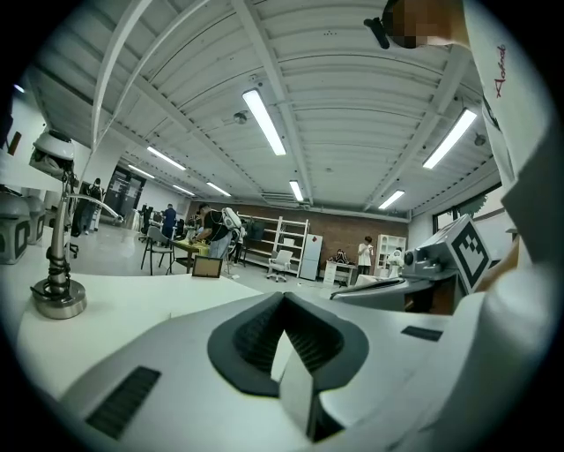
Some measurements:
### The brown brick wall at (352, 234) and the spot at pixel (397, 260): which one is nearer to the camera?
the spot at pixel (397, 260)

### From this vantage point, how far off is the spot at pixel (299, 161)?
approximately 2.48 meters

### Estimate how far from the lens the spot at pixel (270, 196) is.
approximately 4.81 meters

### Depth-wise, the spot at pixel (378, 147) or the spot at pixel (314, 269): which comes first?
the spot at pixel (378, 147)

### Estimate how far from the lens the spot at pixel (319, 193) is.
approximately 4.25 meters

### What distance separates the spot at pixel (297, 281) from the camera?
approximately 3.69 meters

